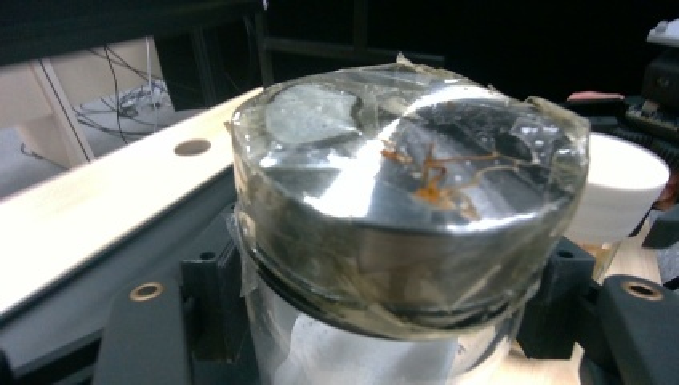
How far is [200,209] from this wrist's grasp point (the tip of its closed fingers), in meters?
0.30

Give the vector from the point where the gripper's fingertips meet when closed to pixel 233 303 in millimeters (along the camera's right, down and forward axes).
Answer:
(-33, 17, -36)

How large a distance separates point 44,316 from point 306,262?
32.0 cm

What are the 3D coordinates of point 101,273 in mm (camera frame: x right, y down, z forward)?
(-207, 70, 300)

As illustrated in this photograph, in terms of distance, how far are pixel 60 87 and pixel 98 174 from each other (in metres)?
1.26

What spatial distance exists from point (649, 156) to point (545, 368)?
160mm

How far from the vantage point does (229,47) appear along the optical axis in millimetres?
1453

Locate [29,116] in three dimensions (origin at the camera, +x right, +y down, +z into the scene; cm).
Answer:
(-118.0, -29.2, 131.3)

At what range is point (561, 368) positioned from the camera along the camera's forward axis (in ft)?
0.81

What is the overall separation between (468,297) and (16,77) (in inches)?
68.26

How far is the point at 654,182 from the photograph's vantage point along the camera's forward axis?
0.542 ft

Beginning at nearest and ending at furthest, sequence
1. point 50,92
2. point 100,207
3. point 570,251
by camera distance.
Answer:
point 570,251 < point 100,207 < point 50,92

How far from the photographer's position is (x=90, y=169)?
1.493 ft

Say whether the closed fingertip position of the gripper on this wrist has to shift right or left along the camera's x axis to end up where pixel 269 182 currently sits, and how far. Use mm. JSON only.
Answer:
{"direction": "left", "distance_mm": 20}

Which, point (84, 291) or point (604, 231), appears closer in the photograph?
point (604, 231)

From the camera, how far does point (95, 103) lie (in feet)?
5.50

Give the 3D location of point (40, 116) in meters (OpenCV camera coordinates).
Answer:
(-1.167, -0.299, 1.346)

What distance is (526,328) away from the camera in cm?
8.0

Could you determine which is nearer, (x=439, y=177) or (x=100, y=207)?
(x=439, y=177)

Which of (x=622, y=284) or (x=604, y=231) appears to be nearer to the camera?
(x=622, y=284)

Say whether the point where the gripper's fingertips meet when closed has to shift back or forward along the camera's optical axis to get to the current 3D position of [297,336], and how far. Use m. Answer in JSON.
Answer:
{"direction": "back", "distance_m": 0.049}

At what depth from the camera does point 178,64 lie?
156.0 centimetres

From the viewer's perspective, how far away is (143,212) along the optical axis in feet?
1.26

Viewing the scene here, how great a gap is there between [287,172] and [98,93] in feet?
6.03

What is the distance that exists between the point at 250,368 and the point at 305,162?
0.719 feet

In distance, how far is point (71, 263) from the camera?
323mm

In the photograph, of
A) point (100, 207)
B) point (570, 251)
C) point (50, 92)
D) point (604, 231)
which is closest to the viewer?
point (570, 251)
